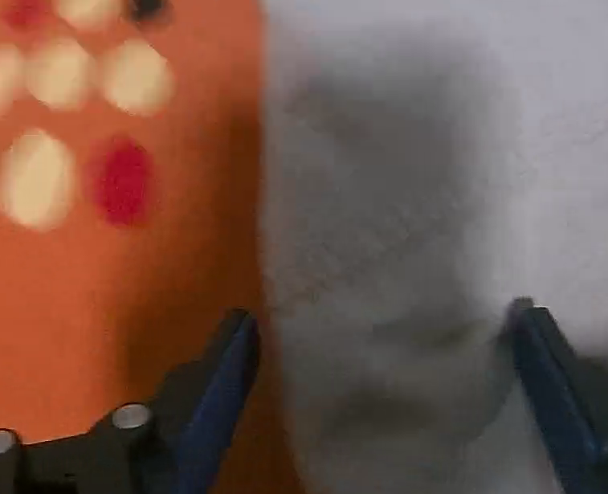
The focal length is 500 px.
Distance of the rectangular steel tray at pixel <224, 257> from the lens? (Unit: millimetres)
Not in this picture

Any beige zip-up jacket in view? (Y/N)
N

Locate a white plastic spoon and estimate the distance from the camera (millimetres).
Not visible

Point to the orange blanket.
<34, 289>

